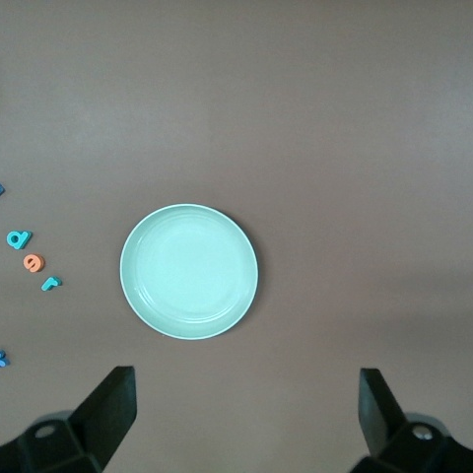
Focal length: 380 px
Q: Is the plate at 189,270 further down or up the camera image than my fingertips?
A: Up.
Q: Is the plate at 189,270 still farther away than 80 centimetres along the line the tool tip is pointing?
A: No.
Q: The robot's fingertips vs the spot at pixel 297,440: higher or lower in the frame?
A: Higher.
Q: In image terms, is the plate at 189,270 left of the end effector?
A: Yes.
